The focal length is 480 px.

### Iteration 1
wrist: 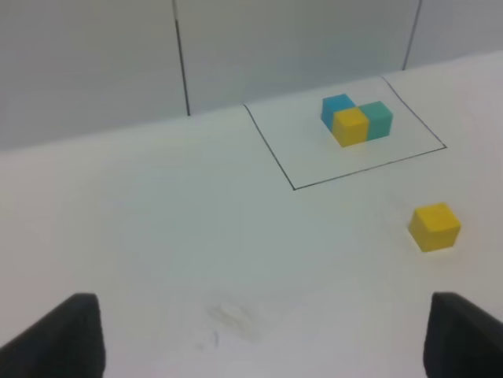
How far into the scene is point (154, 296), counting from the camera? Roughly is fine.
517 millimeters.

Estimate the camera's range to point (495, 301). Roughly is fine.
486 millimeters.

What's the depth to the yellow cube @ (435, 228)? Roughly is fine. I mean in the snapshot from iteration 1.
520 millimeters.


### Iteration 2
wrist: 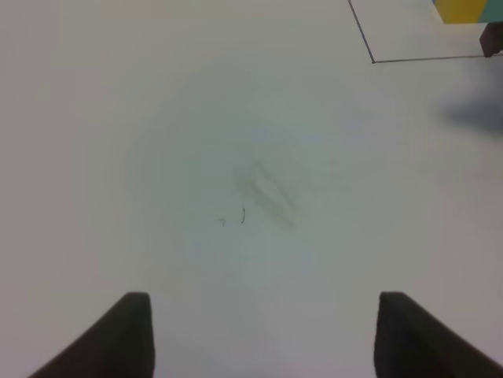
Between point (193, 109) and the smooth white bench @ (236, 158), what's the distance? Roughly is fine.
70 millimeters.


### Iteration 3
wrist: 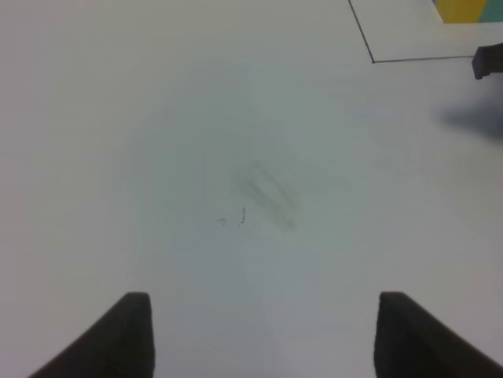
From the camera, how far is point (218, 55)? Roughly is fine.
482 millimeters.

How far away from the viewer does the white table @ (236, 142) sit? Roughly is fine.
418 millimeters.

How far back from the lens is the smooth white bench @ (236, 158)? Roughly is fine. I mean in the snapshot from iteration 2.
409 millimeters.

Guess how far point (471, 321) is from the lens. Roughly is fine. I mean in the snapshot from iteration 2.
330 millimeters.

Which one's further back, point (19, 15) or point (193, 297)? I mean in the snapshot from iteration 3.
Point (19, 15).

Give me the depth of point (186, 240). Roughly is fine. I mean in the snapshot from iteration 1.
570 millimeters.

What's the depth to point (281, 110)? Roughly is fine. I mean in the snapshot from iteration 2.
440 millimeters.

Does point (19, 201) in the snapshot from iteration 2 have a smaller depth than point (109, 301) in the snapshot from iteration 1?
Yes.

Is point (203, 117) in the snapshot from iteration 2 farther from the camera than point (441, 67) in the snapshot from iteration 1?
No.

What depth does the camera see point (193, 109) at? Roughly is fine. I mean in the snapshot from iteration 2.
441 millimeters.

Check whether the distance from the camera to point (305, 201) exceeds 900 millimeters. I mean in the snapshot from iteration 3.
No.

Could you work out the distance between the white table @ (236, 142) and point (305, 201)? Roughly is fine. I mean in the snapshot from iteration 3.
84 millimeters.

